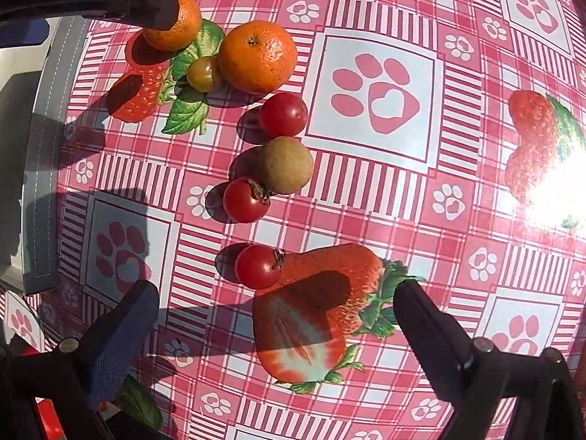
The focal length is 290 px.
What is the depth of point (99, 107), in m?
0.172
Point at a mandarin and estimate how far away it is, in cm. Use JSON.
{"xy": [257, 53], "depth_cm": 12.1}
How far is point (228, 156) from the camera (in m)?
0.154
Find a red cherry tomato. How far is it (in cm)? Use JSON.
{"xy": [247, 201], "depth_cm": 13.2}
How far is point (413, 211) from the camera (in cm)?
13.6
